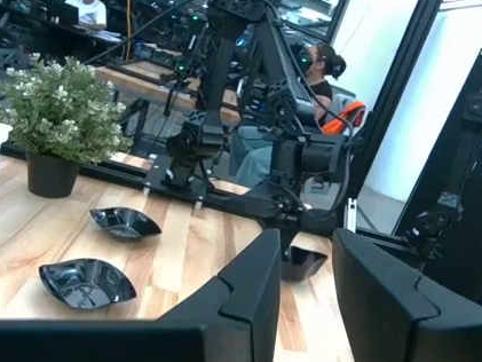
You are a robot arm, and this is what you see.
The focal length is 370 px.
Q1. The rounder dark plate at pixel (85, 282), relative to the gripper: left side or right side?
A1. left

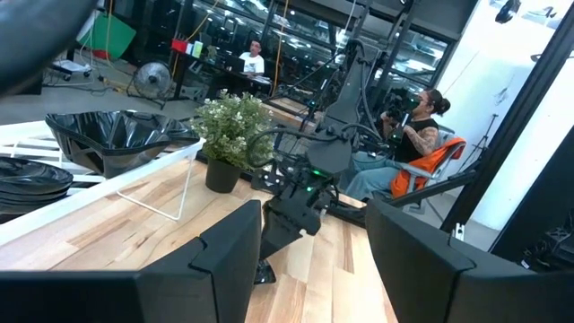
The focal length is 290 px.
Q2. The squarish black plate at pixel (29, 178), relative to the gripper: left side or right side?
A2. left

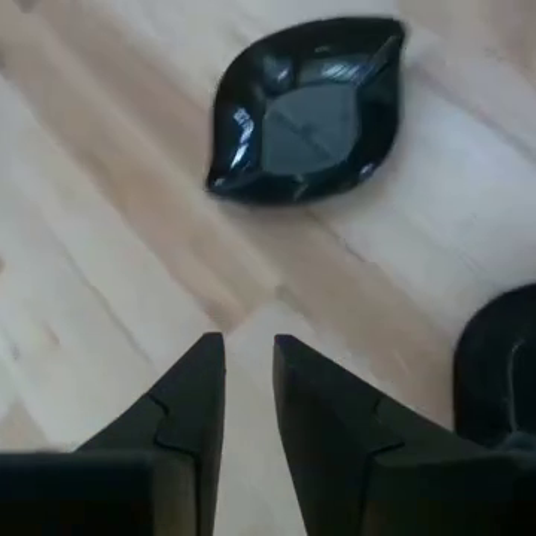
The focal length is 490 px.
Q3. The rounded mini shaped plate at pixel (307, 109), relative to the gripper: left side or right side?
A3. right

